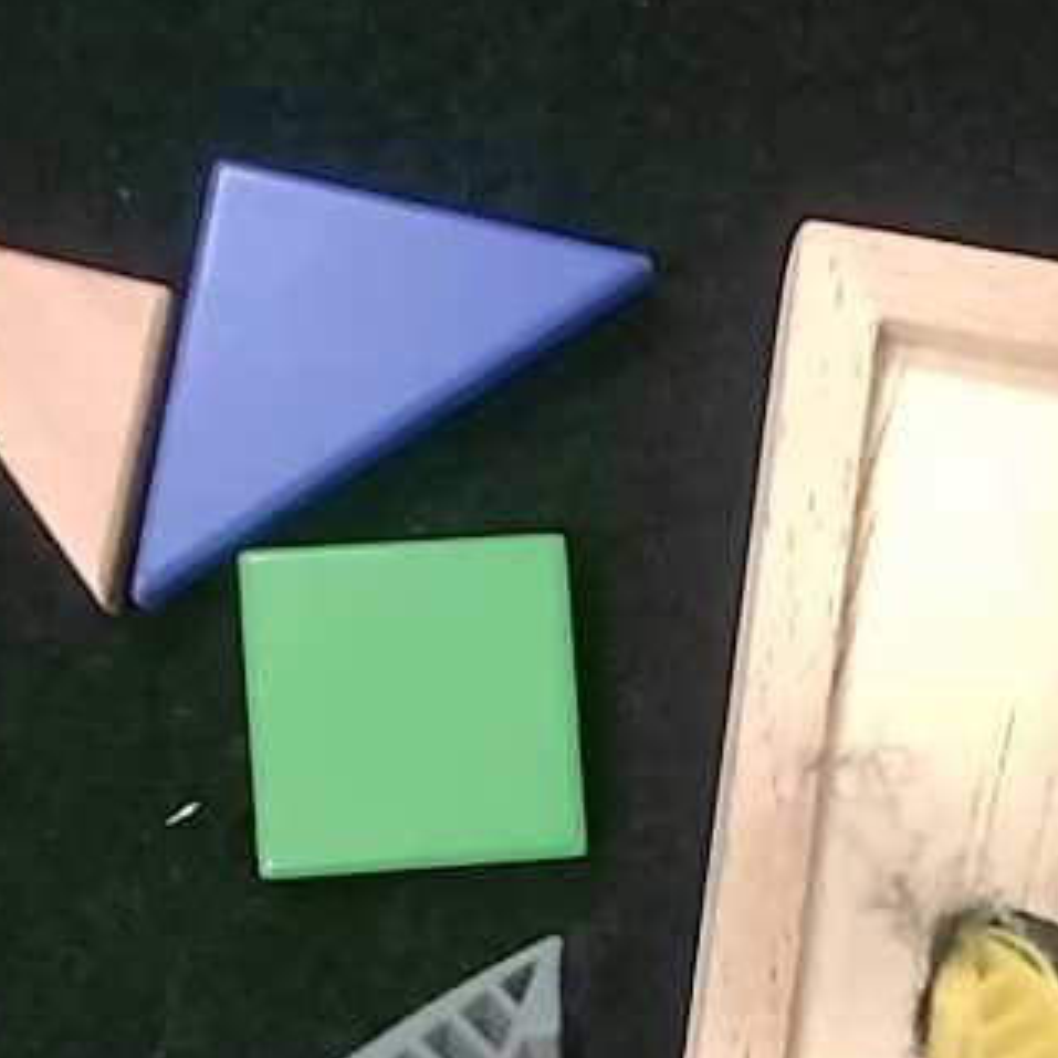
Drawing a vertical line through the large blue triangle located at (316, 349), how many of the pale wooden triangle located at (38, 349) and the large blue triangle located at (316, 349) lie strictly to its left in the picture: one or none? Return JSON.
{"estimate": "one"}
Always grabbing the rightmost remaining item in view, which of the green square or the pale wooden triangle located at (38, 349) gets picked second? Return JSON.
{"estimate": "the pale wooden triangle"}
